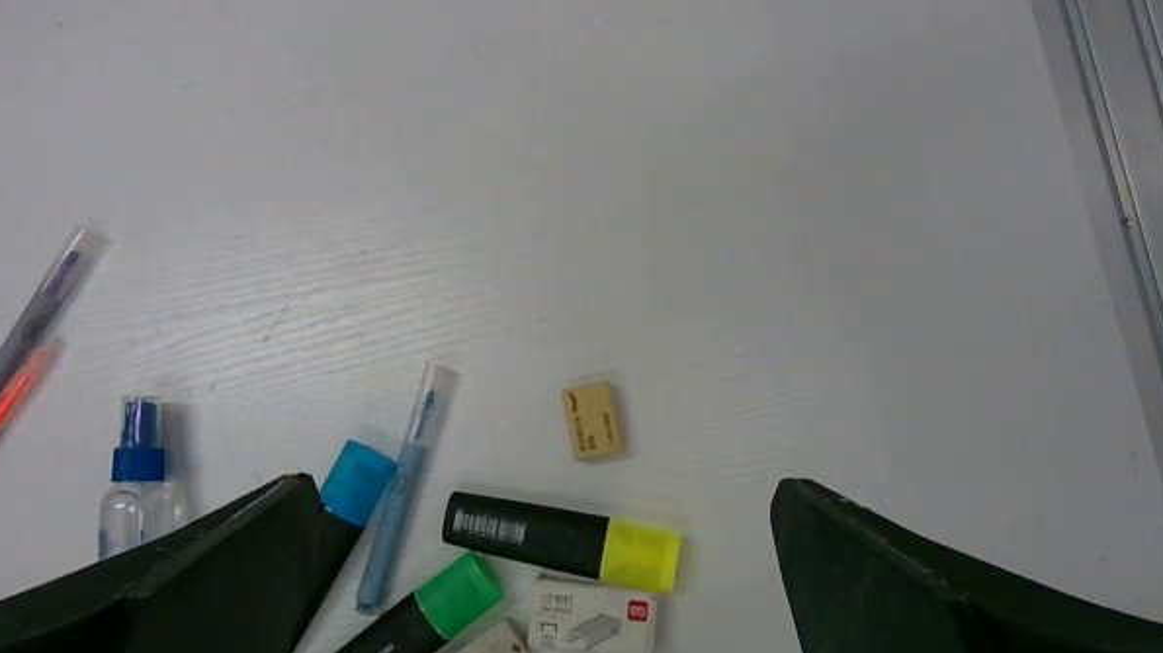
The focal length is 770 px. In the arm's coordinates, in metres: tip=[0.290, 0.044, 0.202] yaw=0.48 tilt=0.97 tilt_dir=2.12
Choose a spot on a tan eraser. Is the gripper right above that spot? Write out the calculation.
Tan eraser: at (597, 436)
Going straight down, the gripper lands at: (592, 483)
Gap right in the picture ≈ 0.003 m
Gap up in the picture ≈ 0.020 m
Picture right, in the arm's axes = (cos(yaw), sin(yaw)) = (cos(0.48), sin(0.48)) = (0.887, 0.462)
Picture up, in the arm's axes = (-sin(yaw), cos(yaw)) = (-0.462, 0.887)
Move = gap right · picture right + gap up · picture up = 0.003 · (0.887, 0.462) + 0.020 · (-0.462, 0.887) = (-0.007, 0.019) m
Goal = tip + move = (0.290, 0.044) + (-0.007, 0.019) = (0.283, 0.063) m
Distance to move = √((-0.007)² + 0.019²) = 0.02025 m
Lined up (within 0.02 m)? 0.02025 ≥ 0.02, so no
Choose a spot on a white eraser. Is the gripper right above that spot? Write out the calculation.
White eraser: at (579, 618)
Going straight down, the gripper lands at: (592, 483)
Gap right in the picture ≈ -0.005 m
Gap up in the picture ≈ -0.057 m
Picture right, in the arm's axes = (cos(yaw), sin(yaw)) = (cos(0.48), sin(0.48)) = (0.887, 0.462)
Picture up, in the arm's axes = (-sin(yaw), cos(yaw)) = (-0.462, 0.887)
Move = gap right · picture right + gap up · picture up = -0.005 · (0.887, 0.462) + (-0.057) · (-0.462, 0.887) = (0.022, -0.053) m
Goal = tip + move = (0.290, 0.044) + (0.022, -0.053) = (0.312, -0.009) m
Distance to move = √(0.022² + (-0.053)²) = 0.057 m
Lined up (within 0.02 m)? 0.057 ≥ 0.02, so no
